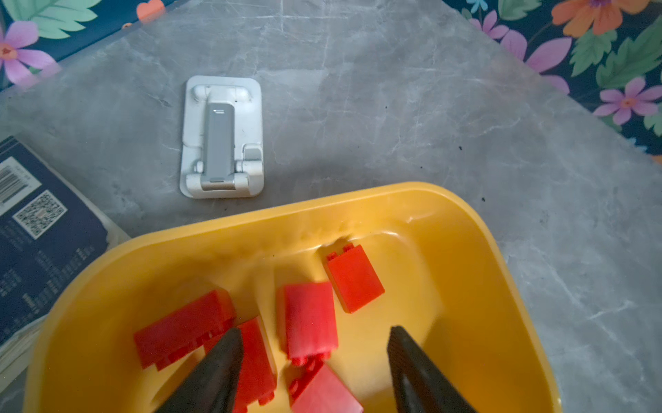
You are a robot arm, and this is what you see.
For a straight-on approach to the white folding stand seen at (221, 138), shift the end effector 0.077 metres left and 0.051 metres up.
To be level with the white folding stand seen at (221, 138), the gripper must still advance 0.128 metres.
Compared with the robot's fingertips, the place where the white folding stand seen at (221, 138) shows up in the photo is higher.
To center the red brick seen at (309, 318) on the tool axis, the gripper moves 0.006 metres left and 0.041 metres down.
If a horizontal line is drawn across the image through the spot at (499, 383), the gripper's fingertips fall above it.
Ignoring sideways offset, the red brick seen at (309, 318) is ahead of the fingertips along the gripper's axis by 0.044 metres.
